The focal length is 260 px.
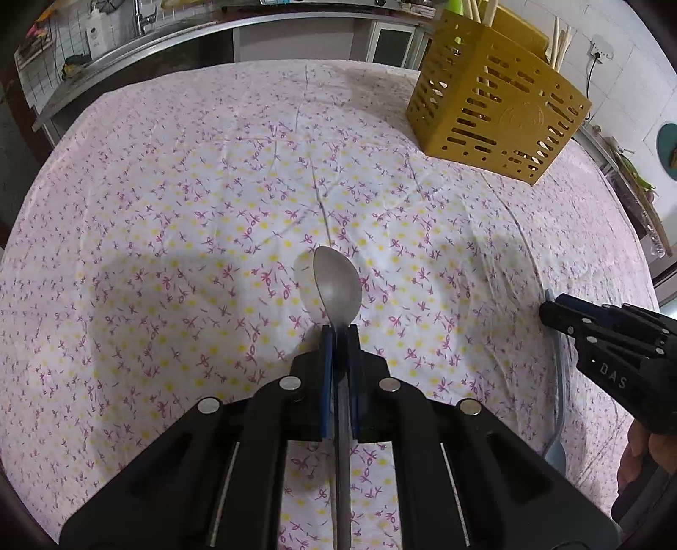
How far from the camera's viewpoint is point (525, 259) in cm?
16.9

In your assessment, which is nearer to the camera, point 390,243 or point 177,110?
point 390,243

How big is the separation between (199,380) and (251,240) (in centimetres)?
7.8

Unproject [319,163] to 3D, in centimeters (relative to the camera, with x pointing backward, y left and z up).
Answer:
(-17.1, 1.3, 7.3)

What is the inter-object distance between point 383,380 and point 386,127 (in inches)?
8.17

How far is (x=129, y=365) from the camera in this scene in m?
0.095

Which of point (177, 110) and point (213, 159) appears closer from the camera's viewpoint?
point (213, 159)

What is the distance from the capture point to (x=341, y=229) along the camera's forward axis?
0.151 metres

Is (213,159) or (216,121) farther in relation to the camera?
(216,121)

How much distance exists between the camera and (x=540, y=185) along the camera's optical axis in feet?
0.750

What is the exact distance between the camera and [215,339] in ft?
0.365

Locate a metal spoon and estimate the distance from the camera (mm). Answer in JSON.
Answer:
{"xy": [336, 277], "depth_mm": 134}

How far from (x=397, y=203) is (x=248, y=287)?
0.109 m

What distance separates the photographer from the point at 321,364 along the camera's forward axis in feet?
0.286

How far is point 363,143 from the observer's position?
0.189m

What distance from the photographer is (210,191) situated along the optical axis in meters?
0.147

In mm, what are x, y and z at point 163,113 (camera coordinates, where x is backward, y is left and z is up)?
(-183, 174, 157)

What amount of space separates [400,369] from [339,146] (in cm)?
15.8
